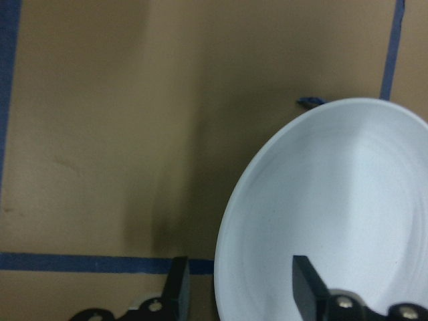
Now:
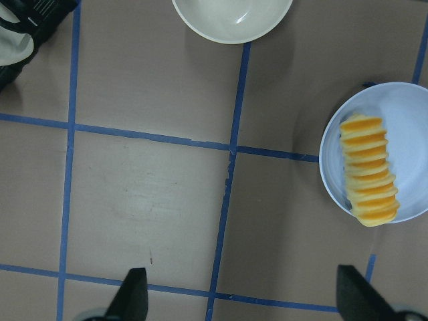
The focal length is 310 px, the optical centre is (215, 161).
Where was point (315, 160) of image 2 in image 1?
[207, 271]
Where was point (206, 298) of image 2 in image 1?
out of view
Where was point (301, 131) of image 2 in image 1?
[172, 205]
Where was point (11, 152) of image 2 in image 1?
out of view
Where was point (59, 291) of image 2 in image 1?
out of view
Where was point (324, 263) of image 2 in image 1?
out of view
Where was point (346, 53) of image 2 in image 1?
[264, 33]
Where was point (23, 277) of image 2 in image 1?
out of view
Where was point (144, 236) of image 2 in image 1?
out of view
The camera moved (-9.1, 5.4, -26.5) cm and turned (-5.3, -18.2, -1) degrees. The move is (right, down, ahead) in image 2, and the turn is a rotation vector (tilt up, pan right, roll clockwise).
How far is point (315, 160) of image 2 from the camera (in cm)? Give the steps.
Same point in image 1: (207, 271)
Lens distortion: small
With the camera's turn undone = (207, 271) rotated by (5.3, 18.2, 1) degrees = (305, 244)
Disparity in y = 244 - 160 = 84 px
Pixels from centre = 244 - 161 = 83 px
Depth = (focal length × move down - pixels from centre × move ahead) / disparity = (310 × 5.4 - 83 × (-26.5)) / 84 = (1674 - (-2199.5)) / 84 = 3873.5 / 84 = 46.1 cm
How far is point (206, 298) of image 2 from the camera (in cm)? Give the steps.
Same point in image 1: out of view, so can't triangulate
Estimated depth ≈ 50.0 cm
